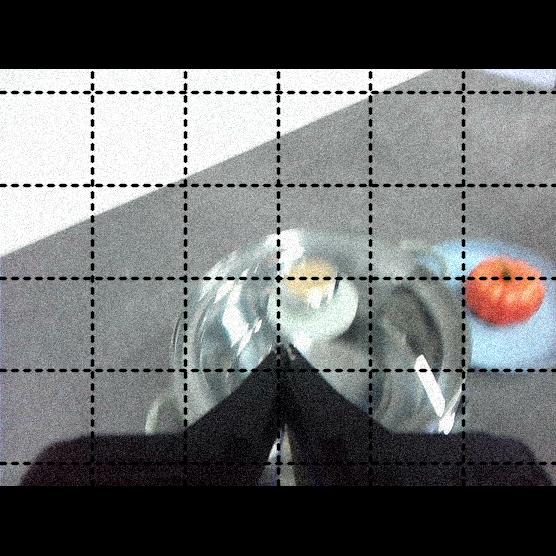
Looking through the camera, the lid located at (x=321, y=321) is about 0.286 metres away.
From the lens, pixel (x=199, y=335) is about 0.359 metres away.
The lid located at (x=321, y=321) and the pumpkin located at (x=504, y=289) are 0.262 metres apart.
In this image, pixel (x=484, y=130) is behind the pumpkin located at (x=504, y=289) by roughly 0.338 metres.
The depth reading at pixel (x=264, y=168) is 0.783 metres.
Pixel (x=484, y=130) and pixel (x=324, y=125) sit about 0.323 metres from each other.
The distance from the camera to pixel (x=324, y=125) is 0.879 metres.
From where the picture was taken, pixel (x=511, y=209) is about 0.605 metres away.
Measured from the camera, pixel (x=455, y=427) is 0.388 metres away.
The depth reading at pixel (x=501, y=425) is 0.389 metres.
